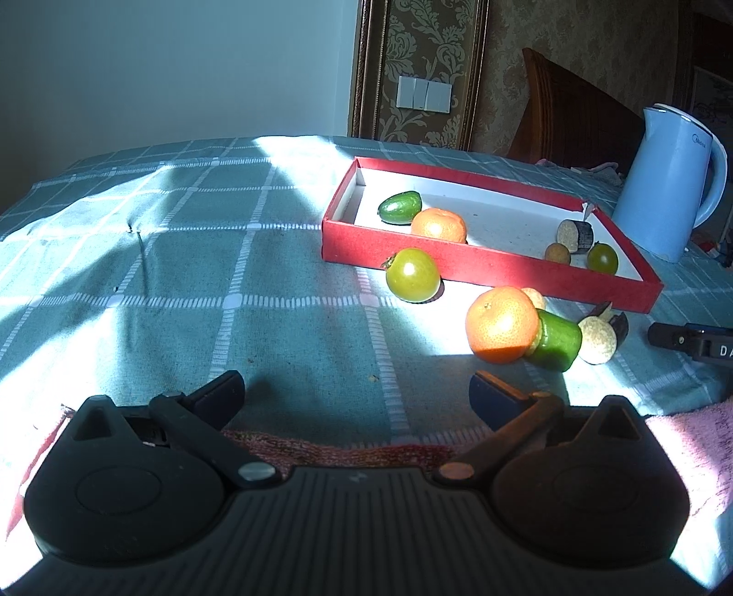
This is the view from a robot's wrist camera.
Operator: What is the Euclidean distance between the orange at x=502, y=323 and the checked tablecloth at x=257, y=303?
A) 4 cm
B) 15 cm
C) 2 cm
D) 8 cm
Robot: B
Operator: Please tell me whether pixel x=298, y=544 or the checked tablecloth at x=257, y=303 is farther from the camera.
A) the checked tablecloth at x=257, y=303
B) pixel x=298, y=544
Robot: A
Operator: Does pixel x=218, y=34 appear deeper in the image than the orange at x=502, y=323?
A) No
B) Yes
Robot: B
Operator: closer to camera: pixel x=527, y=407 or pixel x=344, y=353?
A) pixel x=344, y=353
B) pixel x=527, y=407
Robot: B
